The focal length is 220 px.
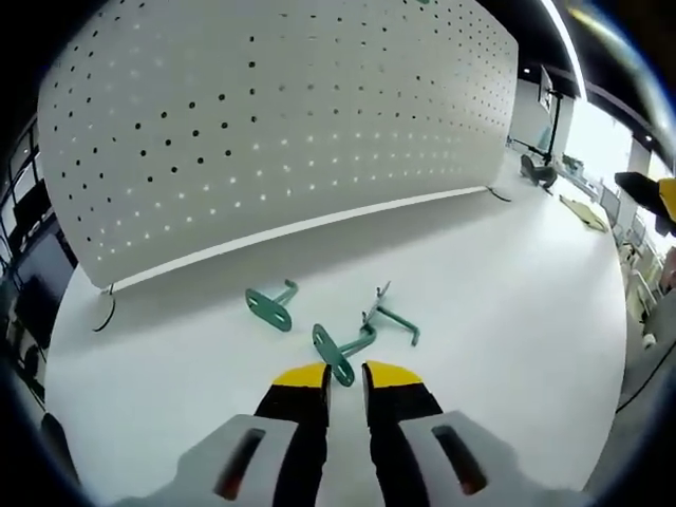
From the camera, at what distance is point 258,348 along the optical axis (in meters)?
0.140

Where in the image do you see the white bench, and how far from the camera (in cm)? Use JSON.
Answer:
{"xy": [507, 317], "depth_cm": 15.9}

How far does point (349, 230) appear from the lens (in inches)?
9.80

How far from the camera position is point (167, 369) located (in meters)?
0.114

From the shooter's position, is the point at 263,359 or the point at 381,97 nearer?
the point at 263,359

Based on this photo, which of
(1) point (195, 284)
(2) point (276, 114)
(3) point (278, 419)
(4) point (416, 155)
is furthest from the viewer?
(4) point (416, 155)

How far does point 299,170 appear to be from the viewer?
0.203 m

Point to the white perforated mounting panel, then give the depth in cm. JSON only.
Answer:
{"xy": [264, 116], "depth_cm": 15.4}

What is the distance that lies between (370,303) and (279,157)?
0.152 m

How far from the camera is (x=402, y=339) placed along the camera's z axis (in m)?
0.150

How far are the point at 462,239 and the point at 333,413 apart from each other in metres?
0.235

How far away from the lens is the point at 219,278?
18.7cm

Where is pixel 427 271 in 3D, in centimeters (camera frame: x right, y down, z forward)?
(8.1, 1.3, 20.3)

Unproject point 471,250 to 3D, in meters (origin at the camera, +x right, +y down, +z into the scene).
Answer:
(0.150, -0.009, 0.231)

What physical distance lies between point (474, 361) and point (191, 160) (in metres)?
0.278

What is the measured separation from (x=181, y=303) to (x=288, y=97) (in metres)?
0.206

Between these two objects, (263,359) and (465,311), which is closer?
(263,359)

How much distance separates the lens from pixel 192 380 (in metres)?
0.113

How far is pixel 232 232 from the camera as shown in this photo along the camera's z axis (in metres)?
0.209
